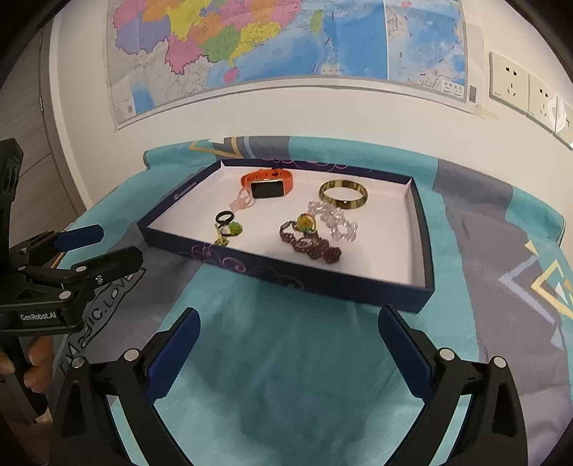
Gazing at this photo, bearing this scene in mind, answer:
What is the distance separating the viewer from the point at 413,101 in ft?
0.792

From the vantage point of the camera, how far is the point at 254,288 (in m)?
0.178

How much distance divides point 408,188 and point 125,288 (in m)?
0.360

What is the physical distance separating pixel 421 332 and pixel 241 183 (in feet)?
0.925

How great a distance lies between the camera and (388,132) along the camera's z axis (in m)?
0.293

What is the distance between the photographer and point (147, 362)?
2.36 inches

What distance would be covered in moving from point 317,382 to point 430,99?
387mm

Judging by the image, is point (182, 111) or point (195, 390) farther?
point (182, 111)

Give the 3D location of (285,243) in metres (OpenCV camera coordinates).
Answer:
(-0.002, -0.004, 0.212)

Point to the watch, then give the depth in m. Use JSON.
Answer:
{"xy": [267, 185], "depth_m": 0.265}

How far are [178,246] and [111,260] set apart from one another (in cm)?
9.9

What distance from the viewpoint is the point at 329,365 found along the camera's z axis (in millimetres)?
126

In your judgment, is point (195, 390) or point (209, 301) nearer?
point (195, 390)

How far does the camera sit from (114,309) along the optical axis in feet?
0.532

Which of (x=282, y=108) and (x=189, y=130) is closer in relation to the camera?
(x=282, y=108)

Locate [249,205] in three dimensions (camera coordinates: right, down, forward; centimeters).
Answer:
(-4.9, -5.4, 26.9)

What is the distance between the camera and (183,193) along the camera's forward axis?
0.275 meters

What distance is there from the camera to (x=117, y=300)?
171mm
